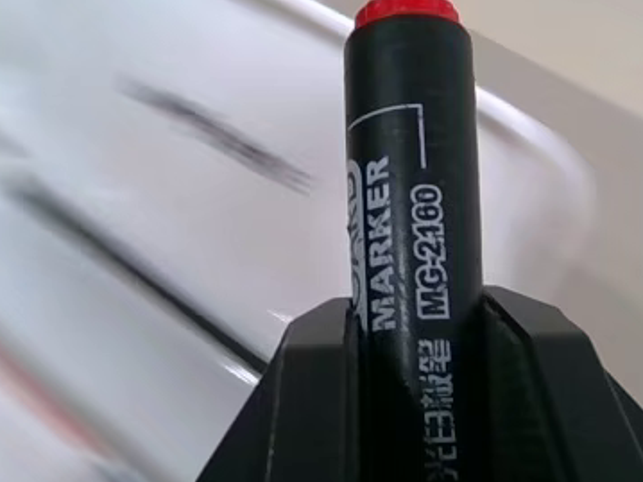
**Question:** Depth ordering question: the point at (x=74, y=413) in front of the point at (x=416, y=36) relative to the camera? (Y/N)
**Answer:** N

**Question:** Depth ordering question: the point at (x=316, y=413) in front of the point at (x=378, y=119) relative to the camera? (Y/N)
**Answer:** Y

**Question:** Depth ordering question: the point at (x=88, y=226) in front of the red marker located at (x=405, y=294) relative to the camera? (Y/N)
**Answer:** N

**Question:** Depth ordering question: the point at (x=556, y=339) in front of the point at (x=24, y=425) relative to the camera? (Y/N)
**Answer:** Y

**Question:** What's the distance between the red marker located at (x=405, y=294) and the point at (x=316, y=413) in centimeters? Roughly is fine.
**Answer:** roughly 2 centimetres

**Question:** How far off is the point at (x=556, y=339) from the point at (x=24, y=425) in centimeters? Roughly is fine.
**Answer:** roughly 17 centimetres

